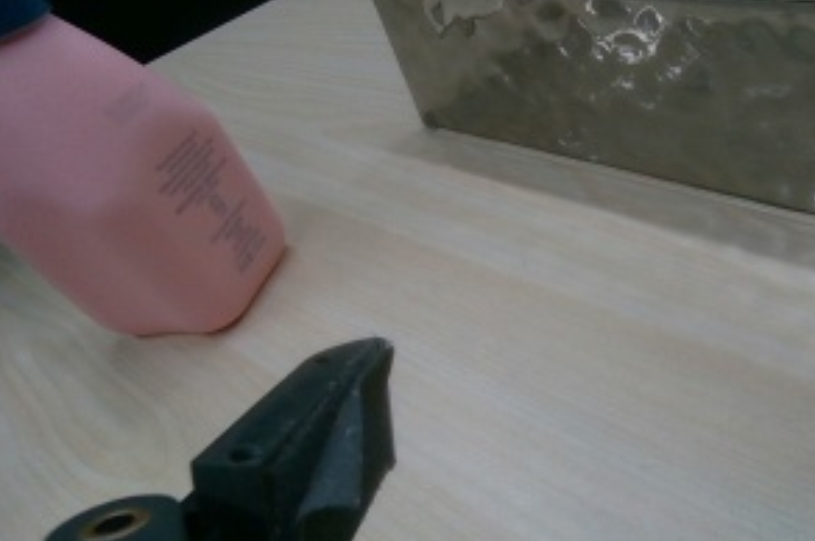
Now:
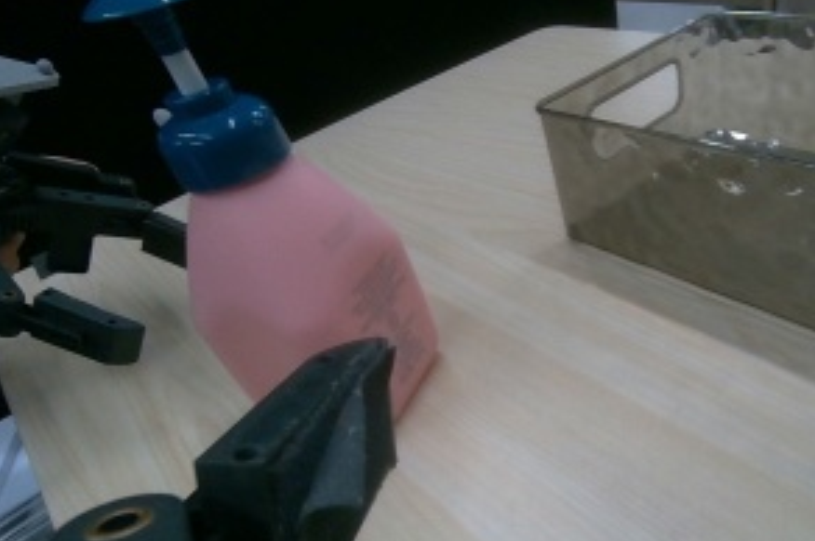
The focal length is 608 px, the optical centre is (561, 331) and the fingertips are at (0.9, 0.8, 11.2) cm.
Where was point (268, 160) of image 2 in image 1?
[15, 17]
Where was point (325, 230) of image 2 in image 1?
[108, 98]
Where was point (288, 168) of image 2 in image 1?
[47, 29]
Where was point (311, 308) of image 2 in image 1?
[105, 186]
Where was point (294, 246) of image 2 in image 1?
[70, 116]
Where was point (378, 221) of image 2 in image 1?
[181, 96]
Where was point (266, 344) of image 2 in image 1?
[63, 230]
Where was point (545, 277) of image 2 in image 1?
[399, 165]
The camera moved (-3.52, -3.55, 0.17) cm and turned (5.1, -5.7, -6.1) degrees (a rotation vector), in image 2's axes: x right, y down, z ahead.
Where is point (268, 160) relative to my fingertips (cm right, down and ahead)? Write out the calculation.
In image 1: (15, 17)
Lens distortion: small
With the camera's turn undone = (15, 17) rotated by (-5.1, 5.7, 6.1) degrees = (163, 57)
Shift in x = 163 - 268 = -105 px
Pixels from centre = 163 - 561 = -398 px
Depth = (focal length * move right - pixels from centre * move ahead) / shift = (608 * (-3.52) - (-398) * 0.17) / (-105) = (-2140.16 - (-67.66)) / (-105) = -2072.5 / (-105) = 19.7 cm
Right of the camera = (x - centre x) * depth / focal length = (268 - 561) * 19.7 / 608 = -9.5 cm
Down from the camera = (y - centre y) * depth / focal length = (160 - 331) * 19.7 / 608 = -5.5 cm
From the fingertips = (right, down, depth) - fingertips = (-9.5, -5.5, 19.7) - (0.9, 0.8, 11.2) = (-10.4, -6.3, 8.5) cm
Would the fingertips close on that exact spot? no
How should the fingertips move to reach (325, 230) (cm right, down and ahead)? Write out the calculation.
In image 1: (108, 98)
Lens distortion: small
With the camera's turn undone = (108, 98) rotated by (-5.1, 5.7, 6.1) degrees = (229, 131)
Shift in y = 131 - 230 = -99 px
Pixels from centre = 131 - 331 = -200 px
Depth = (focal length * move down - pixels from centre * move ahead) / shift = (608 * (-3.55) - (-200) * 0.17) / (-99) = (-2158.4 - (-34)) / (-99) = -2124.4 / (-99) = 21.5 cm
Right of the camera = (x - centre x) * depth / focal length = (325 - 561) * 21.5 / 608 = -8.3 cm
Down from the camera = (y - centre y) * depth / focal length = (230 - 331) * 21.5 / 608 = -3.6 cm
From the fingertips = (right, down, depth) - fingertips = (-8.3, -3.6, 21.5) - (0.9, 0.8, 11.2) = (-9.2, -4.4, 10.3) cm
Would the fingertips close on that exact spot? no
